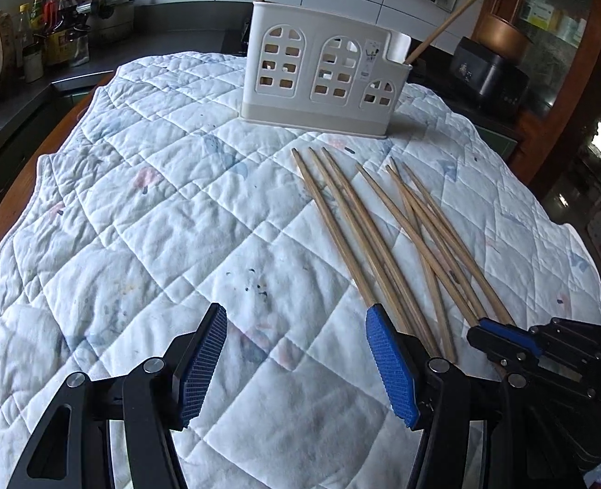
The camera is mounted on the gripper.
Point [287, 88] is at a depth of 27.6 cm.
Relative to the camera, point [264, 347] sits at a depth of 15.2 cm.
From the lens, point [500, 261] is about 24.3 cm away.
The z-distance from the camera to point [225, 224] is 20.2 cm.
The direct distance between point [286, 215] and point [373, 371] works out to 13.0 cm.
For point [286, 215] versus point [315, 390], the deeper object is point [286, 215].
The z-distance from the camera to point [373, 371] is 15.4 cm.
